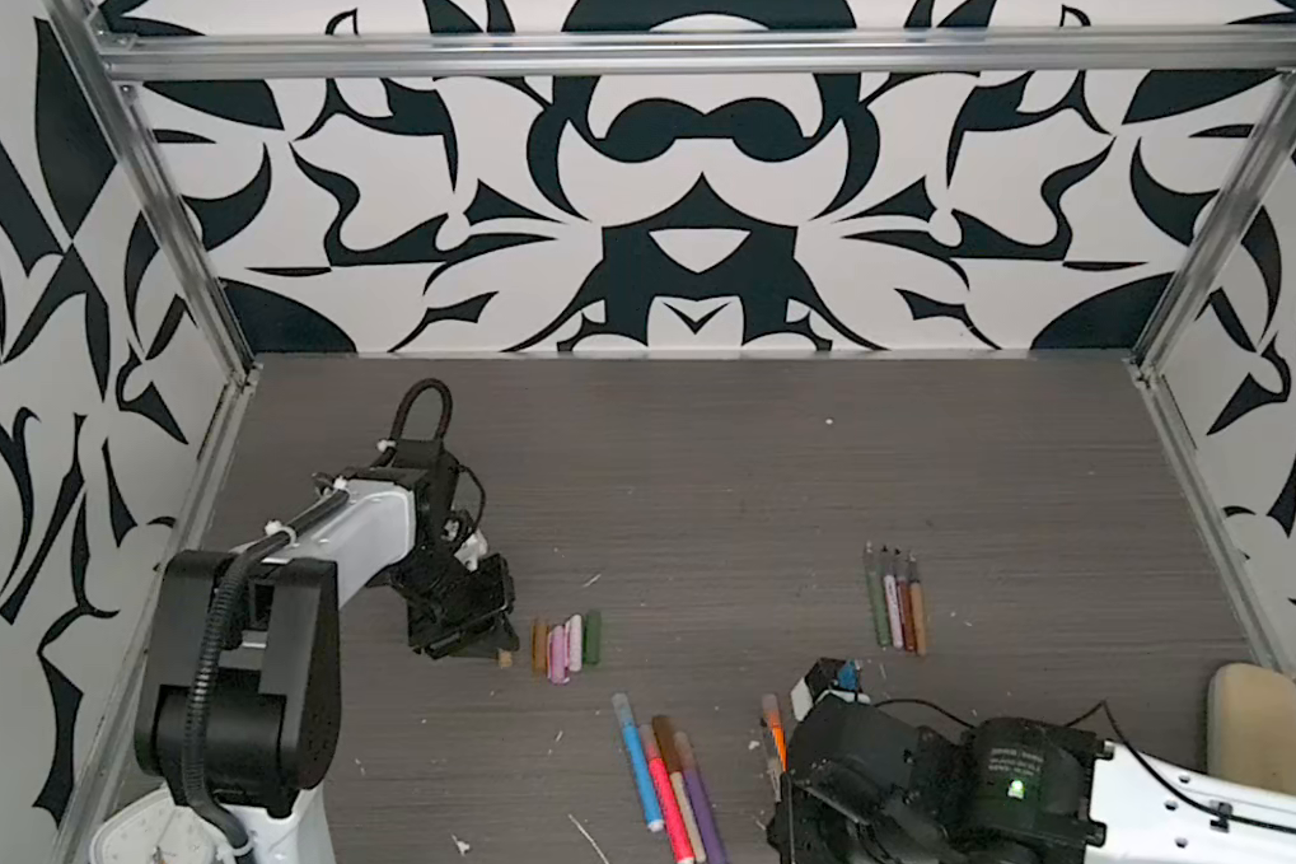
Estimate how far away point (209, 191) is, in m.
1.09
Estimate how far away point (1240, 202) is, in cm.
107.4
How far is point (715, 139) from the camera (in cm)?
104.6
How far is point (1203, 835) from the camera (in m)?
0.47
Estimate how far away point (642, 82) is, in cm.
99.6
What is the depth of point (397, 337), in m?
1.26
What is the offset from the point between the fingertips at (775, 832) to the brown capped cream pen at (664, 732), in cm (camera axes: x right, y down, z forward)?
-8.3, -2.9, 16.8
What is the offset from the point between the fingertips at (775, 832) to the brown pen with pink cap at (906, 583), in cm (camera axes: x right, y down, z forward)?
17.2, -15.5, 27.5
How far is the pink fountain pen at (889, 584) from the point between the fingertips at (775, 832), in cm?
34.6
